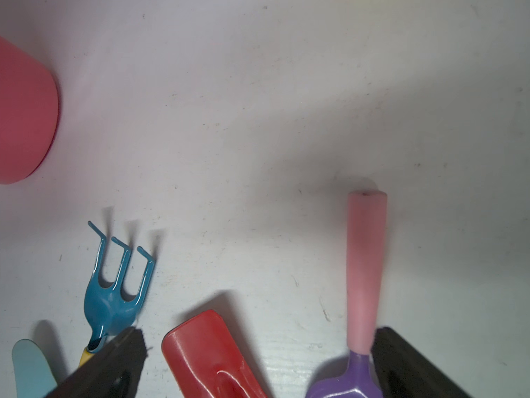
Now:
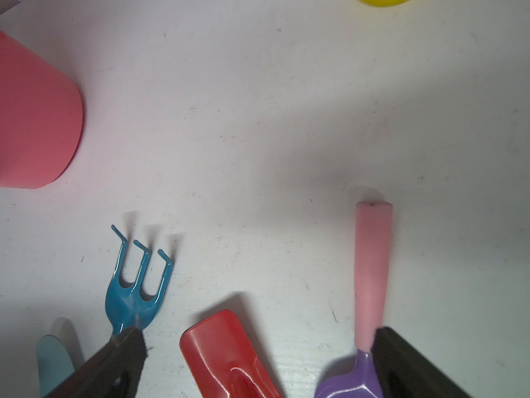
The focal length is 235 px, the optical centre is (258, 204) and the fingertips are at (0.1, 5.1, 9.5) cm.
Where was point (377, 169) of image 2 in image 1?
[370, 156]
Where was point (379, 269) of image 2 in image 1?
[372, 264]
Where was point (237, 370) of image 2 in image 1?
[223, 374]
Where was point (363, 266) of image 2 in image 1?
[356, 260]
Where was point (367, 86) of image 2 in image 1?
[360, 67]
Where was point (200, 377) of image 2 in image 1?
[184, 381]
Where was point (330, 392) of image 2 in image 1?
[322, 395]
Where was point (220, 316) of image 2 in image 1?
[204, 316]
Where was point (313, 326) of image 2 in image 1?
[302, 326]
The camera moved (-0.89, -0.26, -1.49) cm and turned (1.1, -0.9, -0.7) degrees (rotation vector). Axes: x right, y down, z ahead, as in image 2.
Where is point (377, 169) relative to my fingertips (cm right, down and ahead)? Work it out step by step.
In image 1: (370, 156)
Lens distortion: small
Without the rotation = (370, 156) rotated by (-1.1, 0.9, 0.7) degrees = (375, 162)
Shift in y = 162 - 169 = -7 px, too small to triangulate
Depth by eye ≈ 19.6 cm
Right of the camera ≈ 9.9 cm
Down from the camera ≈ -2.7 cm
From the fingertips = (right, down, depth) - fingertips = (9.9, -2.7, 19.6) - (0.1, 5.1, 9.5) = (9.8, -7.8, 10.1) cm
Between the fingers? no
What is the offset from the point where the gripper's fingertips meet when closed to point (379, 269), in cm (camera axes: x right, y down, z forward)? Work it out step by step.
In image 1: (372, 264)
Lens distortion: small
Without the rotation = (372, 264) rotated by (-1.1, 0.9, 0.7) degrees = (376, 271)
Shift in x = 376 - 379 = -3 px, too small to triangulate
Depth by eye ≈ 16.9 cm
Right of the camera ≈ 8.7 cm
Down from the camera ≈ 4.3 cm
From the fingertips = (right, down, depth) - fingertips = (8.7, 4.3, 16.9) - (0.1, 5.1, 9.5) = (8.6, -0.8, 7.4) cm
Between the fingers? no
